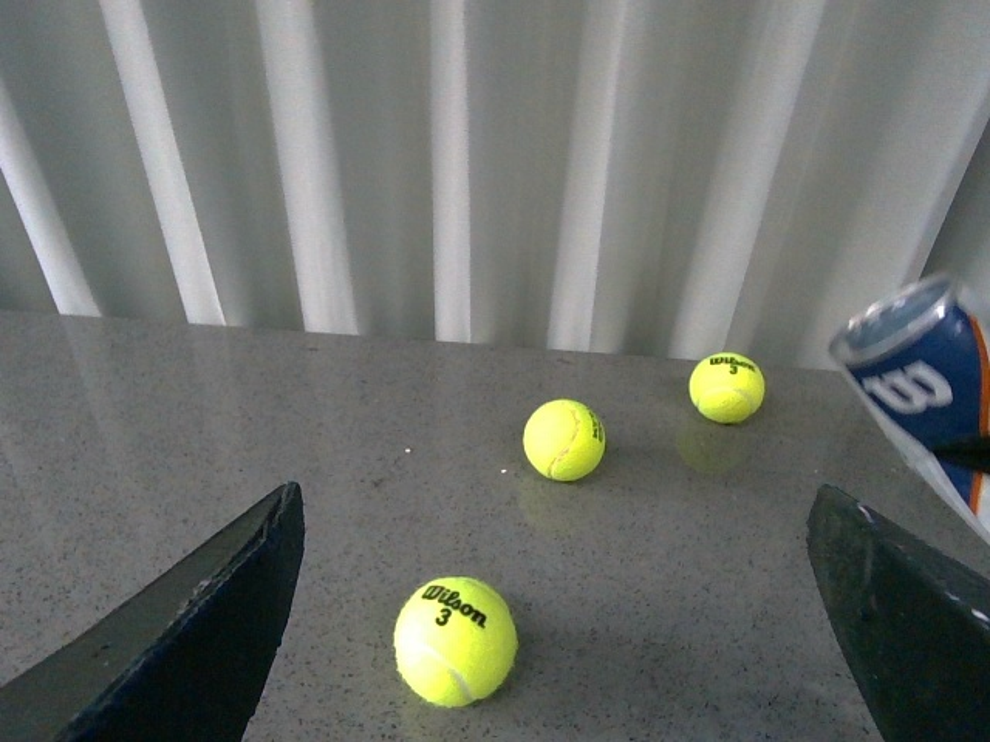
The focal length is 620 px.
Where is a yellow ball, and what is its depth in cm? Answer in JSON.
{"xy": [455, 629], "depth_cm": 32.2}
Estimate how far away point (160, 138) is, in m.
0.598
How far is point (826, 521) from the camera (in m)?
0.095
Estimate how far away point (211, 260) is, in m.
0.671
